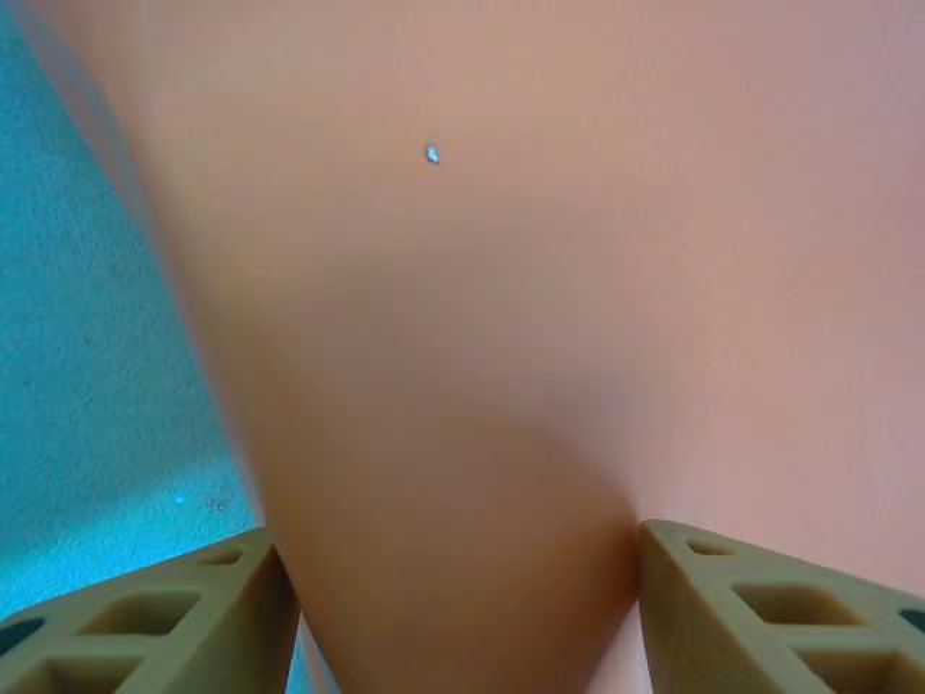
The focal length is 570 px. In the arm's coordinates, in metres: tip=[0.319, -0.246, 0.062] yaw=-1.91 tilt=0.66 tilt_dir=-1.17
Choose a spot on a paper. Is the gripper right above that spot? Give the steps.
Paper: at (477, 333)
Going straight down, the gripper lands at: (461, 549)
Gap right in the picture ≈ -0.002 m
Gap up in the picture ≈ 0.035 m
Picture right, in the arm's axes = (cos(yaw), sin(yaw)) = (cos(-1.91), sin(-1.91)) = (-0.333, -0.943)
Picture up, in the arm's axes = (-sin(yaw), cos(yaw)) = (0.943, -0.333)
Move = gap right * picture right + gap up * picture up = -0.002 * (-0.333, -0.943) + 0.035 * (0.943, -0.333) = (0.034, -0.010) m
New position = tip + move = (0.319, -0.246) + (0.034, -0.010) = (0.353, -0.256) m
Length of the move = sqrt(0.034^2 + (-0.010)^2) = 0.035 m
Lined up (within 0.02 m)? 0.035 >= 0.02, so no
